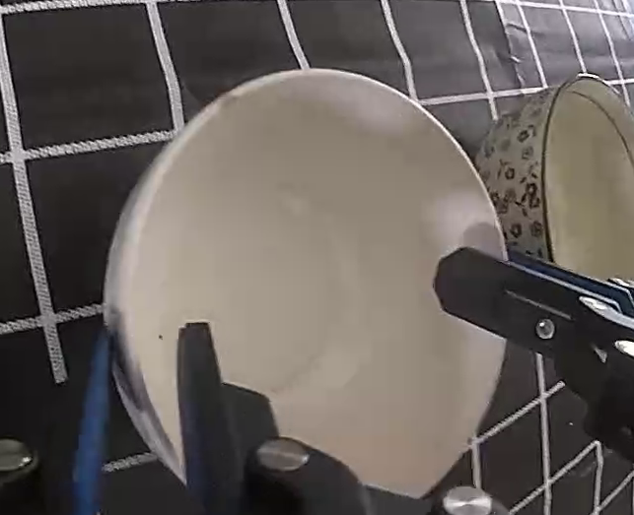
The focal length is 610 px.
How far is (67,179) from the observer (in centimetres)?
16.5

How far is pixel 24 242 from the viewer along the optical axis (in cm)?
15.8

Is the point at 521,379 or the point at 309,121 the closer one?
the point at 309,121

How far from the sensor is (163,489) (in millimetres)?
178

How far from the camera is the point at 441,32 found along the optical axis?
259 millimetres

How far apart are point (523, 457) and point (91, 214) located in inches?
9.03

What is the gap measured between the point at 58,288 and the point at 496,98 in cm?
21.4

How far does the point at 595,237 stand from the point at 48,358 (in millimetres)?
221

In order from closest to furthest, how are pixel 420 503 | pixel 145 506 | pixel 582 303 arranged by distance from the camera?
1. pixel 420 503
2. pixel 582 303
3. pixel 145 506

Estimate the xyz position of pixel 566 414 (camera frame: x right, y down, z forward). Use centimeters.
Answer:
(13.6, 8.4, 29.6)

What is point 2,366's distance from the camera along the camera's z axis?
15.3 cm

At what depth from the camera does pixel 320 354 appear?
17.6 cm

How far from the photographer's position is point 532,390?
27.9cm

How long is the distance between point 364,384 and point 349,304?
2.4 centimetres

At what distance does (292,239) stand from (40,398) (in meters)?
0.085

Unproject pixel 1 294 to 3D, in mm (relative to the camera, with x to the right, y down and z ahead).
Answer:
(-87, 12, 153)

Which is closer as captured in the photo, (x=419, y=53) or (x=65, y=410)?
(x=65, y=410)

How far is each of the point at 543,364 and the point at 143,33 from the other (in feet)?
0.773

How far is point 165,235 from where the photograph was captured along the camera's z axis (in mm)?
140

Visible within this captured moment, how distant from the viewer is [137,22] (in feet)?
0.591

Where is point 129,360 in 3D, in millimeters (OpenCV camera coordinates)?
(-37, 22, 118)

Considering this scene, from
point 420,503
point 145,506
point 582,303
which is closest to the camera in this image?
point 420,503

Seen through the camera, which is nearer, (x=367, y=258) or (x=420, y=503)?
(x=420, y=503)
